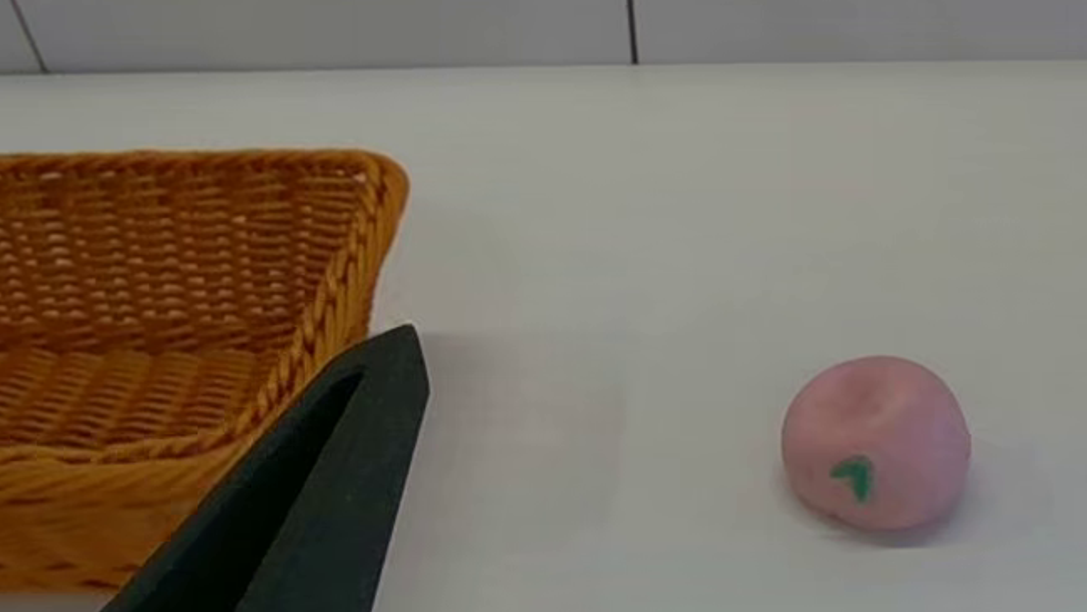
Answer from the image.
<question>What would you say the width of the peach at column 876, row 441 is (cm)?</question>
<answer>6.3</answer>
